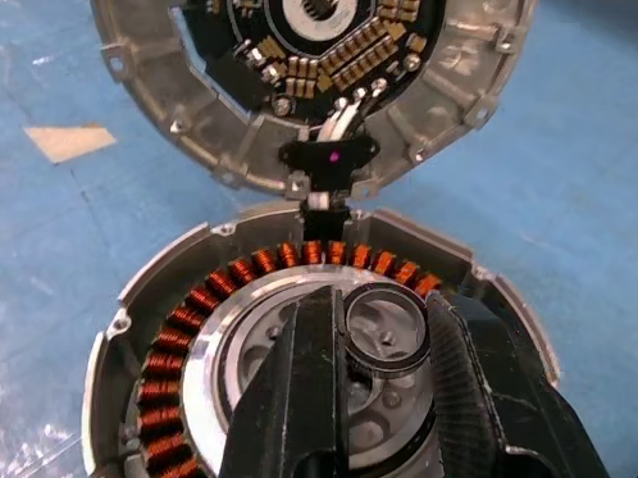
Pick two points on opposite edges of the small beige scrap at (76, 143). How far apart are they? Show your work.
Physical span ≈ 2.8 cm
Endpoints: (37, 145), (115, 142)
Apparent span = sqrt((115 - 37)^2 + (145 - 142)^2) = 78 px
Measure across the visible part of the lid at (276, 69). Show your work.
Physical span ≈ 8.8 cm
Endpoints: (110, 69), (511, 69)
Apparent span = 511 - 110 = 401 px
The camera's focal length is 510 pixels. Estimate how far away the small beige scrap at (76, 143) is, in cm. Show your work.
Depth = focal length * physical span / apparent span = 510 * 2.8 / 78 = 18.3 cm
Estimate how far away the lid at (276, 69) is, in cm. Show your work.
Depth = focal length * physical span / apparent span = 510 * 8.8 / 401 = 11.2 cm
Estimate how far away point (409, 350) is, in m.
0.102
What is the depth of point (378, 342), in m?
0.103
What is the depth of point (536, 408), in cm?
6.6
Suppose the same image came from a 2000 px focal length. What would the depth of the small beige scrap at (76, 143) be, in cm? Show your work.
Depth = focal length * physical span / apparent span = 2000 * 2.8 / 78 = 71.8 cm
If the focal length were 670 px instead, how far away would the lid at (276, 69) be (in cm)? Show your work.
Depth = focal length * physical span / apparent span = 670 * 8.8 / 401 = 14.7 cm
